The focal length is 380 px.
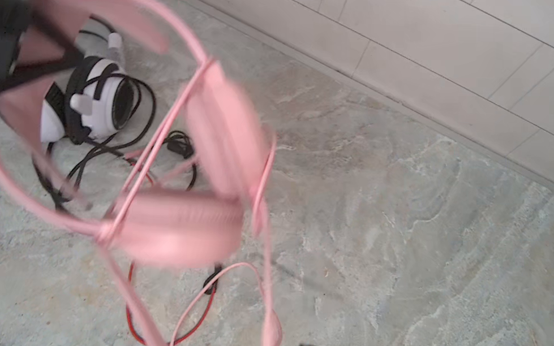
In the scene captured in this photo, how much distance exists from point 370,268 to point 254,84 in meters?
0.324

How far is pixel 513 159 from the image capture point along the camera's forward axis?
67.5 cm

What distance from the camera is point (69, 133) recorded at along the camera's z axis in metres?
0.478

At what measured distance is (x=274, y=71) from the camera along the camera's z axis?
642 millimetres

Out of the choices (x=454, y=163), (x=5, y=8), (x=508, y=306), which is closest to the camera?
(x=5, y=8)

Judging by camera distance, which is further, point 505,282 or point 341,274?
point 505,282

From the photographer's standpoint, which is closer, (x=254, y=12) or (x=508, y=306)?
(x=508, y=306)

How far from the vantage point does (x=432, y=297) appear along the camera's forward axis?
530mm

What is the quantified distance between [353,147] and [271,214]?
0.173 metres

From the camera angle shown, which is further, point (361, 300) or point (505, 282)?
point (505, 282)

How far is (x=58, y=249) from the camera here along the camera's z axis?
0.476 metres

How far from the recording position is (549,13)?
18.44 inches

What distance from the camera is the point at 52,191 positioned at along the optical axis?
1.633 ft

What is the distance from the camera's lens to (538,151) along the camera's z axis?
25.24 inches

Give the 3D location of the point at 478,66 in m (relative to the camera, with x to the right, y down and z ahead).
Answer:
(0.314, -0.153, 0.571)

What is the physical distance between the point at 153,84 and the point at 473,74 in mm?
503

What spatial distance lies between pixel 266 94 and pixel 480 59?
336 millimetres

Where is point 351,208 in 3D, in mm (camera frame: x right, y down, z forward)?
(110, 50, 562)

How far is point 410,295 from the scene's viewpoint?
0.524 metres

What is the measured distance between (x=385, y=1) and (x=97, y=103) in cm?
42.2

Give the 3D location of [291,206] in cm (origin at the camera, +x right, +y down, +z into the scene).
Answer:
(2.2, 4.5, 54.9)

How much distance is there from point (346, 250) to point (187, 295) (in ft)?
0.712

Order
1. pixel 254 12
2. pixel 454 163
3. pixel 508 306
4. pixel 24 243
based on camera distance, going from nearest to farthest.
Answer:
pixel 24 243 < pixel 508 306 < pixel 454 163 < pixel 254 12
